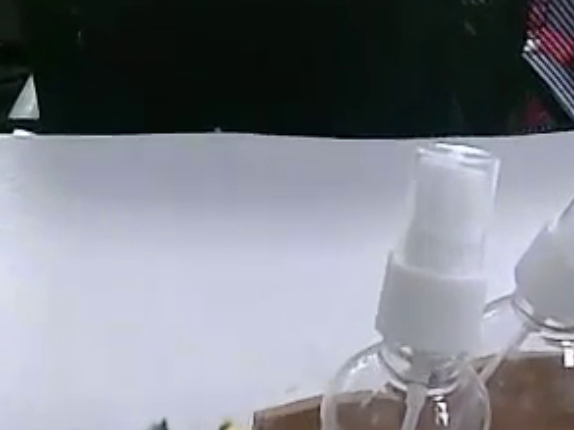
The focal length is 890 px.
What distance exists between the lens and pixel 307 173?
1.619ft

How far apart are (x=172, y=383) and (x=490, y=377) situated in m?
0.155

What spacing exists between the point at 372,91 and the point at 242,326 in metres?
0.294

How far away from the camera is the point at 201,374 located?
35.5cm

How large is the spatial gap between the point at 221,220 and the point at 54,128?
0.279 m

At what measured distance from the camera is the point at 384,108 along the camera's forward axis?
0.641 metres

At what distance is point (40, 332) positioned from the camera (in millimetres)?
368

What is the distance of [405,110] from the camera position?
64.3cm

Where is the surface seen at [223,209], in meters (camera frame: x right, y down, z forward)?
(-0.033, -0.003, 0.458)

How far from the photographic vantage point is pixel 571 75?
636 millimetres

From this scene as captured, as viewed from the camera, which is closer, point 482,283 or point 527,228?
point 482,283

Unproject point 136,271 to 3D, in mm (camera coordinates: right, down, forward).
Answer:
(-70, 27, 409)

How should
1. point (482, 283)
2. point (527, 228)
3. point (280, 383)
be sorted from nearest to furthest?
point (482, 283) < point (280, 383) < point (527, 228)

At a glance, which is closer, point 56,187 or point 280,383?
point 280,383

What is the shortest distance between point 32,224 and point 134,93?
8.87 inches

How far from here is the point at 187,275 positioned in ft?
1.341

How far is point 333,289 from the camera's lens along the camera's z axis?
40.8 centimetres

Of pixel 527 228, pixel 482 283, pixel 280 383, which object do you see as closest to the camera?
pixel 482 283

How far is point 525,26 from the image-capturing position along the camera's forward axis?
1.973 ft

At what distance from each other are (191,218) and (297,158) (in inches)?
3.46

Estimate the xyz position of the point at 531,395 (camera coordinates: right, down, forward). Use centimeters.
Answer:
(6.2, 4.6, 22.6)

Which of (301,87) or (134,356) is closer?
(134,356)

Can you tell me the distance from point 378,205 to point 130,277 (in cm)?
14.2
